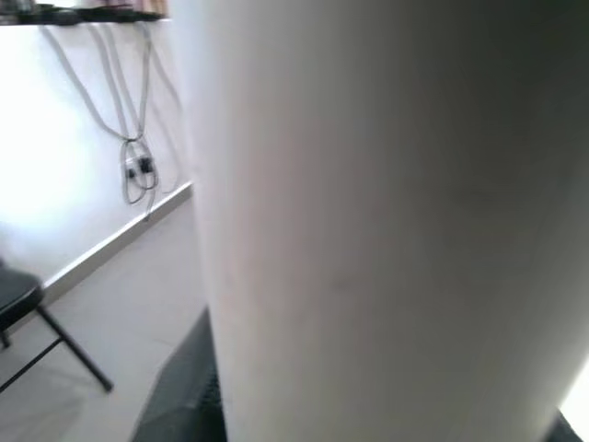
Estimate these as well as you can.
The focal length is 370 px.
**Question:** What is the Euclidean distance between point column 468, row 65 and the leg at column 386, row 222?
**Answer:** around 0.020 m

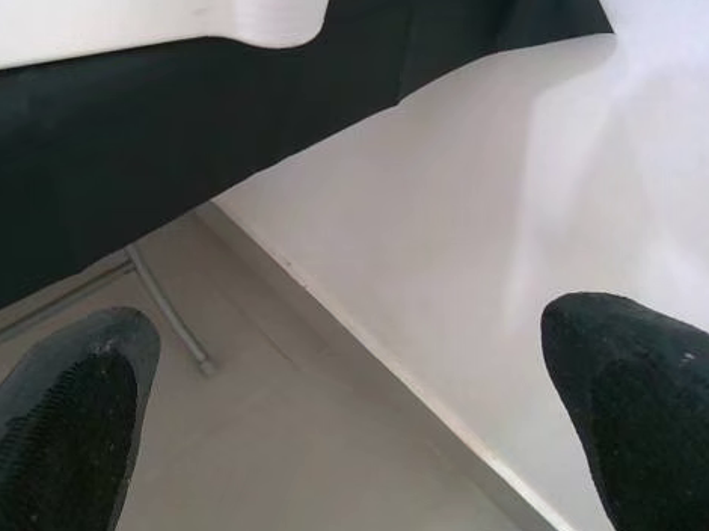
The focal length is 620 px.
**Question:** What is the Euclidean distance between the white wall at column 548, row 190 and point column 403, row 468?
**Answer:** around 0.468 m

